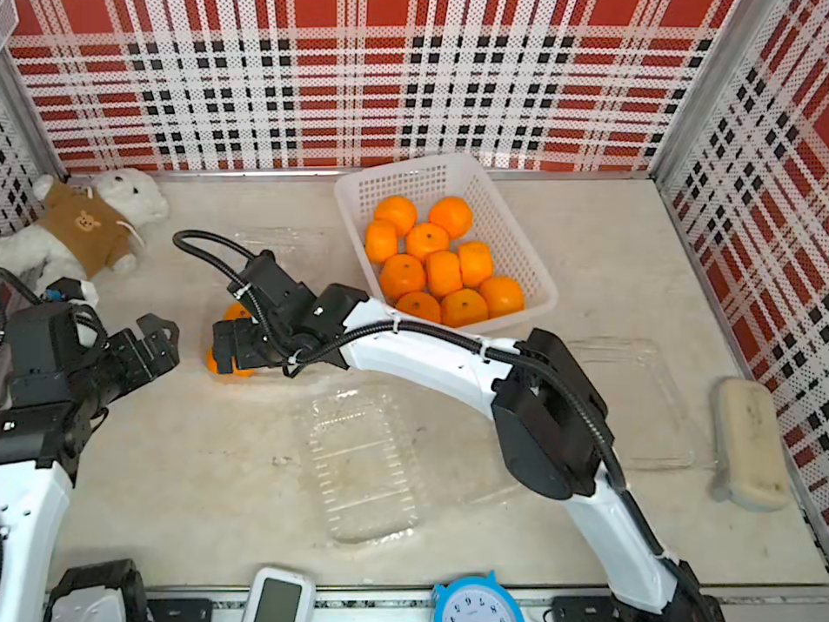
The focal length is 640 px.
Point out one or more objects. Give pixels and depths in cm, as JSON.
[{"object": "white digital timer", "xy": [277, 615], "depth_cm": 72.3}]
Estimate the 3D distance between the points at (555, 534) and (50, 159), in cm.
105.7
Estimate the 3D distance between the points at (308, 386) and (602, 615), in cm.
46.5
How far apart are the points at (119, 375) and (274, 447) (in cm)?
30.1
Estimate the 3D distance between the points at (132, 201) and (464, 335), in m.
0.714
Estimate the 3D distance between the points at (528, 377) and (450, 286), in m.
0.427
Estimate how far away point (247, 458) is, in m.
0.883
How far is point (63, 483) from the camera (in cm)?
52.2
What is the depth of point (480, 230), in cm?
110.5
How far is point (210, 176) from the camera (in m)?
1.295
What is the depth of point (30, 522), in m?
0.478
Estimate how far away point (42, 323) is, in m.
0.574
